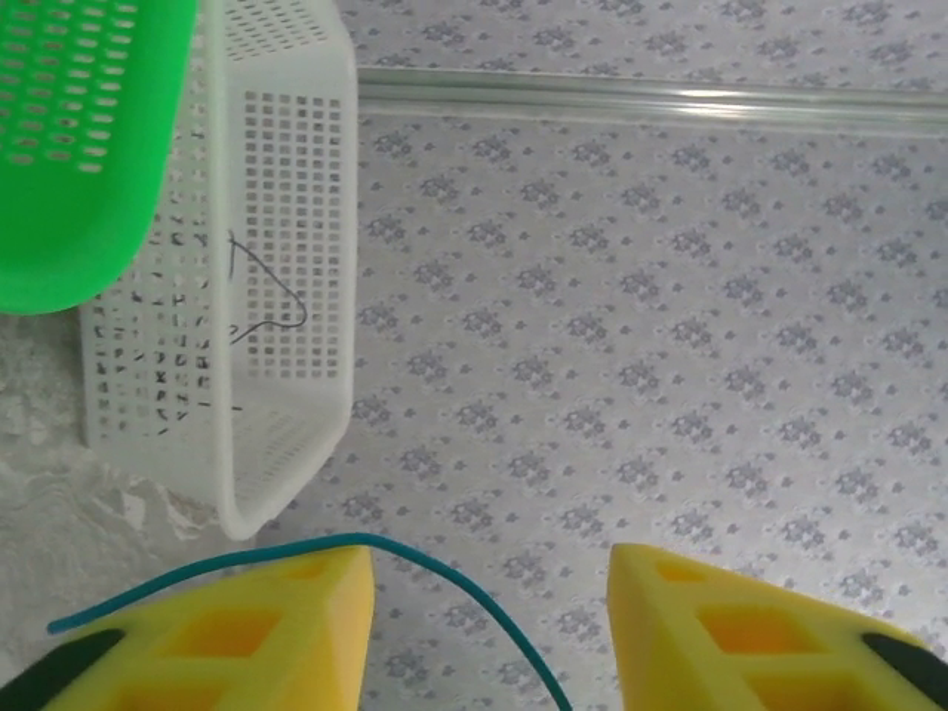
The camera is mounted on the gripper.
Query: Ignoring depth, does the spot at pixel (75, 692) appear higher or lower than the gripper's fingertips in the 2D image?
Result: The spot at pixel (75, 692) is lower in the 2D image.
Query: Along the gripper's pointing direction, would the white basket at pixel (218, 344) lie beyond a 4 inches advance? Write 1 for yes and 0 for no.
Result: 1
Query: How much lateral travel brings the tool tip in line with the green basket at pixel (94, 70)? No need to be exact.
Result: Something like 6 inches to the left.
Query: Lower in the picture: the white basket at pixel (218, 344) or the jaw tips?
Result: The jaw tips are lower in the picture.
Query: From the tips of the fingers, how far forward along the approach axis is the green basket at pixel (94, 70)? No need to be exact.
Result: About 7 inches along the axis.
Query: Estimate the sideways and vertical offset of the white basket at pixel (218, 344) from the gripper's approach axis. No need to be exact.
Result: Shift 5 inches to the left and 2 inches down.
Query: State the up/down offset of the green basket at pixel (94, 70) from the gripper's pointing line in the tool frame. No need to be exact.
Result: Offset is 3 inches up.
